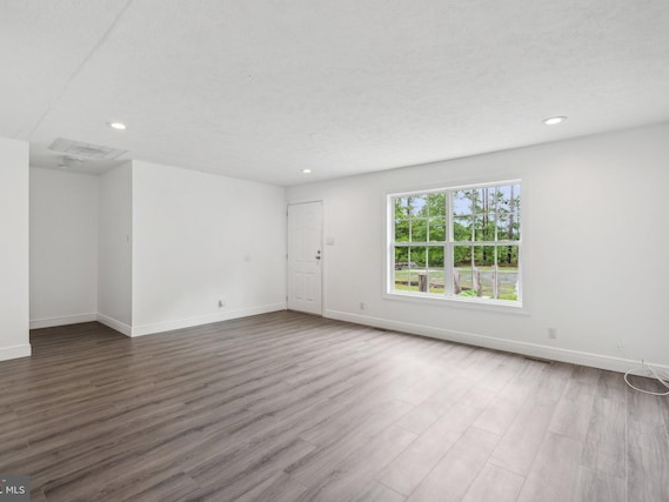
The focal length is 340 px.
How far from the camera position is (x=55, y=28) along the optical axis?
1837mm

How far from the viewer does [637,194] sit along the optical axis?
3.50 m

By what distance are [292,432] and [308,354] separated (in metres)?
1.69

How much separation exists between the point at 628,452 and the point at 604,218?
2.38m

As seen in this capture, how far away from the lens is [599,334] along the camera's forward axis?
145 inches

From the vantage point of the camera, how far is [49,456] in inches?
78.9

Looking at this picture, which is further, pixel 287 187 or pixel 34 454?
pixel 287 187

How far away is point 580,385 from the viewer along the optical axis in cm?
325

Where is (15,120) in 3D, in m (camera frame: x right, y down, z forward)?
(-3.06, -1.25, 3.19)

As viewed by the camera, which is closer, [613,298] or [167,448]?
[167,448]

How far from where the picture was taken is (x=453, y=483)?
187 centimetres

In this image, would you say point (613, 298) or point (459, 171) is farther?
point (459, 171)

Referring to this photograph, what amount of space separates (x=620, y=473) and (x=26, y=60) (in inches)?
173

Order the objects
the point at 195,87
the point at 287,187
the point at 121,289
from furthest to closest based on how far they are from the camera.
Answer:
1. the point at 287,187
2. the point at 121,289
3. the point at 195,87

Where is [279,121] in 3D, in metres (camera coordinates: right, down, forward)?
(-0.53, -1.24, 3.25)

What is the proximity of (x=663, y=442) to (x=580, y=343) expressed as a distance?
158cm

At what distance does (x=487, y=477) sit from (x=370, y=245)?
3.91 metres

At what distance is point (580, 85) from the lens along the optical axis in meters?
2.58

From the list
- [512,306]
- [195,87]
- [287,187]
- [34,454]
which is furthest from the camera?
[287,187]

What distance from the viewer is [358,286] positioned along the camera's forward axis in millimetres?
5745

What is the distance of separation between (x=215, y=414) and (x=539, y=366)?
10.8 ft

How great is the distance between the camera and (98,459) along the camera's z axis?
1.99 meters

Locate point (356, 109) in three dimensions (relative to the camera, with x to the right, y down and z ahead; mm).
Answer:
(191, -1233, 2995)
